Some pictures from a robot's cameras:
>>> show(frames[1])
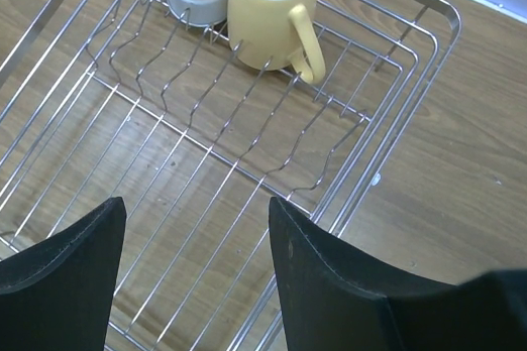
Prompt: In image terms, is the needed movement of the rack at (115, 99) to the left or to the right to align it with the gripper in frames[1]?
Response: right

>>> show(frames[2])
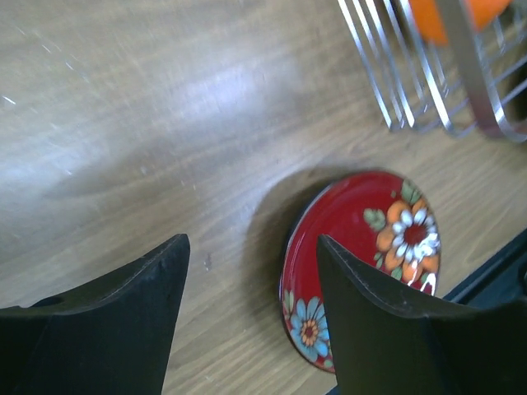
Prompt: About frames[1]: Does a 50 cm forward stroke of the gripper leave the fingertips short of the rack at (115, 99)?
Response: no

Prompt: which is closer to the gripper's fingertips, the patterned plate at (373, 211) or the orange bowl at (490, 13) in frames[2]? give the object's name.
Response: the patterned plate

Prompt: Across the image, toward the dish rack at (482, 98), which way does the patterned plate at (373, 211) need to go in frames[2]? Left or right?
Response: right

